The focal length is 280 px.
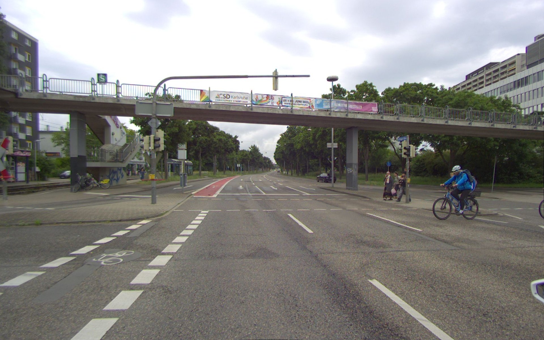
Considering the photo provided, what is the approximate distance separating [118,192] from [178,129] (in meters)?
17.4

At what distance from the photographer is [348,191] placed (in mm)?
19586

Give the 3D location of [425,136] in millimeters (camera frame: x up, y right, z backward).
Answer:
(3719, 16756, -30889)

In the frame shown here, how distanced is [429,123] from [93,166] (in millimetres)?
27792

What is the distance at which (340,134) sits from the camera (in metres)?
42.2

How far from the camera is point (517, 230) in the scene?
286 inches

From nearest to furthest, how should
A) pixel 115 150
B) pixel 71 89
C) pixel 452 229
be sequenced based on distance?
1. pixel 452 229
2. pixel 71 89
3. pixel 115 150

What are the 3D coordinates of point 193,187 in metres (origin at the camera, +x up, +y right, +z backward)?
(-1.09, -5.93, -20.42)

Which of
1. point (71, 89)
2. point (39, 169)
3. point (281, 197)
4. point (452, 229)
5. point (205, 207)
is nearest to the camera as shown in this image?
point (452, 229)

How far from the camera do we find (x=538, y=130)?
81.4ft

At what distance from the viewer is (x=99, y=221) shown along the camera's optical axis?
24.8 ft

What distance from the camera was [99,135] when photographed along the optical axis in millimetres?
25500

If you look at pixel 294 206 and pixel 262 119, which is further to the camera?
pixel 262 119

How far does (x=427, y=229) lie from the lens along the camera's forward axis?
730 centimetres

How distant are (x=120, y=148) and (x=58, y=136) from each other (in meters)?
67.2

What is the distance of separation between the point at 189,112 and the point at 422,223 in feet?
53.5

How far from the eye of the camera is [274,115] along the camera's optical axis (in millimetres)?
20570

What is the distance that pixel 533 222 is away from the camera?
27.9ft

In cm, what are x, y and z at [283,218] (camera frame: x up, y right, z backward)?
(-136, 28, -855)

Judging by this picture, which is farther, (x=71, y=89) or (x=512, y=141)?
(x=512, y=141)

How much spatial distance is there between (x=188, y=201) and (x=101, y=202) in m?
3.55

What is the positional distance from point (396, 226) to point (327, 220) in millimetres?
1848

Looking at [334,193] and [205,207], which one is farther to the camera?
[334,193]
